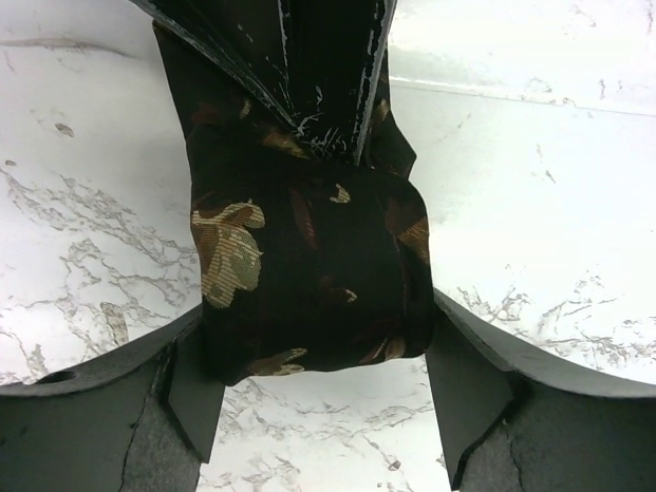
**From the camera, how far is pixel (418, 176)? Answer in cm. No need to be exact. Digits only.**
16

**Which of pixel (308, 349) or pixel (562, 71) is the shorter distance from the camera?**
pixel (308, 349)

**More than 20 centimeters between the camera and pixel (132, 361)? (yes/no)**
No

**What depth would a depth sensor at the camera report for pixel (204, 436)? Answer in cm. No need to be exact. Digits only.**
11

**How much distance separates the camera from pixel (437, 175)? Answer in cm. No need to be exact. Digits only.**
16

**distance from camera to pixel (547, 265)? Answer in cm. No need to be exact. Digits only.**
17

